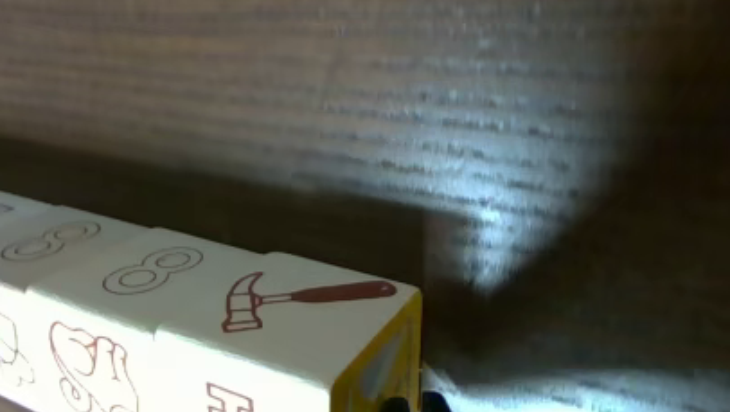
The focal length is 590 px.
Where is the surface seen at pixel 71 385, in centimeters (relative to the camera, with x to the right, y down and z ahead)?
(-5.0, 3.1, 10.2)

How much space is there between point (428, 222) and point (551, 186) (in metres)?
0.020

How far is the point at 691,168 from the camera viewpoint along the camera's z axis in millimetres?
72

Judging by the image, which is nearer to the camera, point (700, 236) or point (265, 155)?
point (700, 236)

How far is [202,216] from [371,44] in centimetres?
5.1

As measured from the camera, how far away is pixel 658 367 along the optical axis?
0.270ft

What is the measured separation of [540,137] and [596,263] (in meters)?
0.020

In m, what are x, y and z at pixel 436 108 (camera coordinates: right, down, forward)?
(0.011, -0.014, 0.086)

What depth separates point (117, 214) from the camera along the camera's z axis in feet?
0.424

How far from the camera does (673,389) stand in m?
0.082

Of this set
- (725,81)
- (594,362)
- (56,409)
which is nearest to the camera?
(725,81)

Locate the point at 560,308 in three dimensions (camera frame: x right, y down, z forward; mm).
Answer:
(30, 16, 87)

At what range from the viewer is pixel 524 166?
8.2 centimetres

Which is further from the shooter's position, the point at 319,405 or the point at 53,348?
the point at 53,348

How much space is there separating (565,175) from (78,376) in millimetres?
85

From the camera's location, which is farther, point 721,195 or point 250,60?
point 250,60

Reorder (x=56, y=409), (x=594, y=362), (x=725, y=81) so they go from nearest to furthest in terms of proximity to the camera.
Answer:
(x=725, y=81)
(x=594, y=362)
(x=56, y=409)

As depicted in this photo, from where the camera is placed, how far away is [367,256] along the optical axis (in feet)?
0.330

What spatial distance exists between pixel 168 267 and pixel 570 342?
2.75 inches

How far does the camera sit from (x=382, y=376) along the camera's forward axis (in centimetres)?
8.7

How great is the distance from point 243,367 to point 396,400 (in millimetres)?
24

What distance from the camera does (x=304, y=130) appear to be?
98 millimetres

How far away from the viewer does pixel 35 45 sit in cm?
12.3
